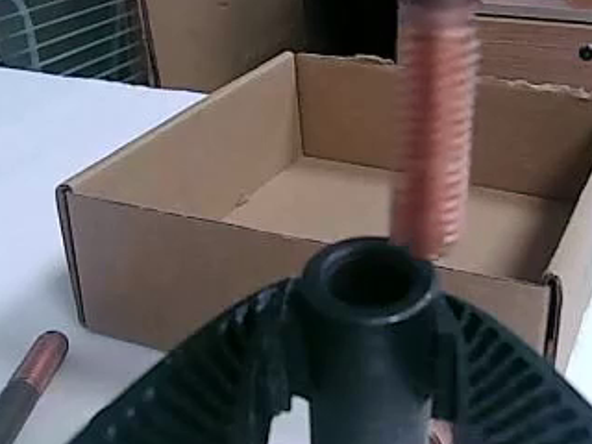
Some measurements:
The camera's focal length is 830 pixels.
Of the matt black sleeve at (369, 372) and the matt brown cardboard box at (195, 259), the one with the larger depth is the matt brown cardboard box.
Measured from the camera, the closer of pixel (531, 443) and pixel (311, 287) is pixel (531, 443).
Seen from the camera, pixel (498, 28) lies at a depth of 45 inches.
